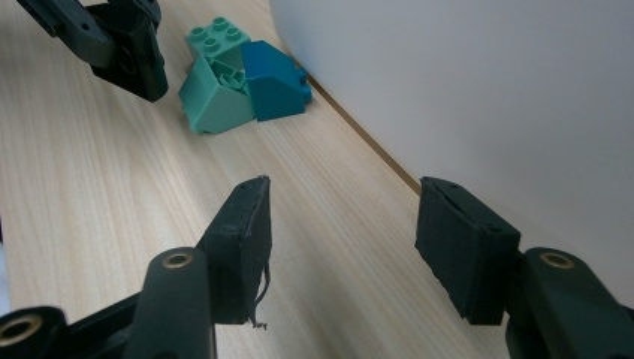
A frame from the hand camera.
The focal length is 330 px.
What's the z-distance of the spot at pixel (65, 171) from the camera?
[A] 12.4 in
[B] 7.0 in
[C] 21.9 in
B

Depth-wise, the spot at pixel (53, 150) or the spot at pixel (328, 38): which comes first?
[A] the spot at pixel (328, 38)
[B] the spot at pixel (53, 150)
A

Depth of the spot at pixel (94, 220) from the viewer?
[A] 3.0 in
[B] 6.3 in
B

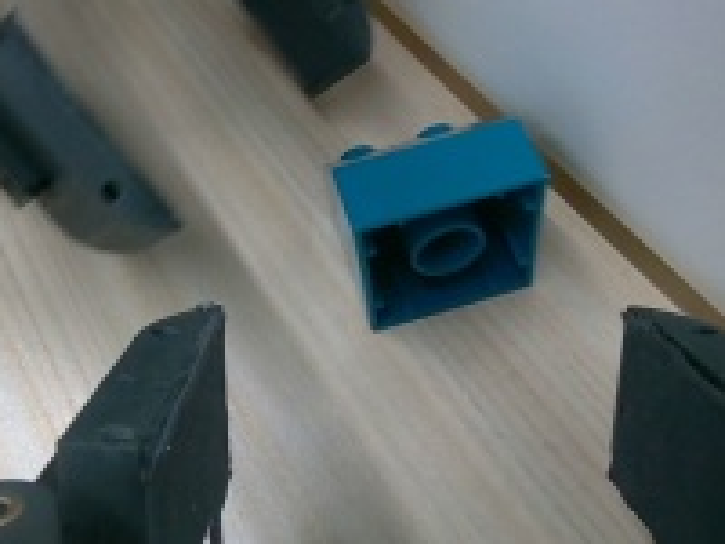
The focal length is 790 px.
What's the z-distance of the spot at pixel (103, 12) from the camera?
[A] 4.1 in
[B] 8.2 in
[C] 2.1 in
B

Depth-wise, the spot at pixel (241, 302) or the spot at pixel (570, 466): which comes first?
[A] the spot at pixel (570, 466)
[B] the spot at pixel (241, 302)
A

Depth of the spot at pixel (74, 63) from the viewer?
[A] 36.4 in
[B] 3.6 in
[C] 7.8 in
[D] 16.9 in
C

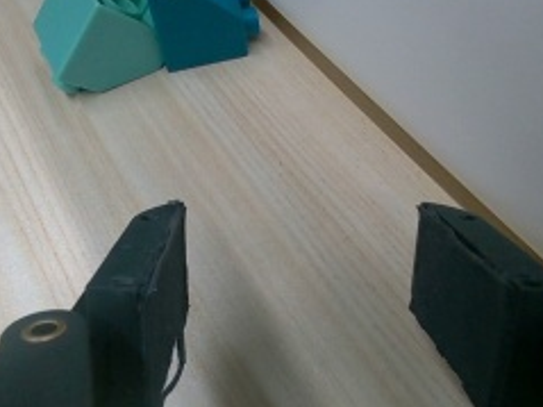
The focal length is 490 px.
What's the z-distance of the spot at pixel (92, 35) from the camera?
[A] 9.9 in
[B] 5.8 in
B

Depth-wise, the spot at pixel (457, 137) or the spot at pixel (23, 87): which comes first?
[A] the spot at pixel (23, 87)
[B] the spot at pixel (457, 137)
B

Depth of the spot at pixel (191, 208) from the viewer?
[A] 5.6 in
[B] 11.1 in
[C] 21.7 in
A

